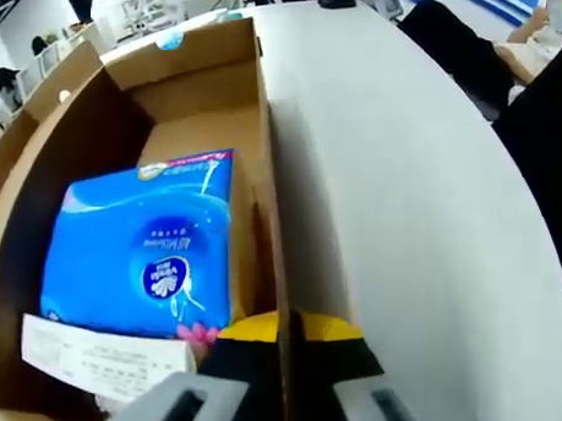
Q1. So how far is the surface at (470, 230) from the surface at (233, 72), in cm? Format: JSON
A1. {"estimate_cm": 23.8}

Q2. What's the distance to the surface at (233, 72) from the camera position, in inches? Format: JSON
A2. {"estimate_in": 8.3}

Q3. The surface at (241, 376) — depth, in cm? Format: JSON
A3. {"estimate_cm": 6.3}

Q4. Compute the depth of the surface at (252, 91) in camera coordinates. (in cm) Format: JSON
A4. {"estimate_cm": 23.0}

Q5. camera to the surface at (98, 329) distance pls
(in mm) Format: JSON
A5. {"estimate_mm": 88}

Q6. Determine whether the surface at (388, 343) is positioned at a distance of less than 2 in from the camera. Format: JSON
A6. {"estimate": false}

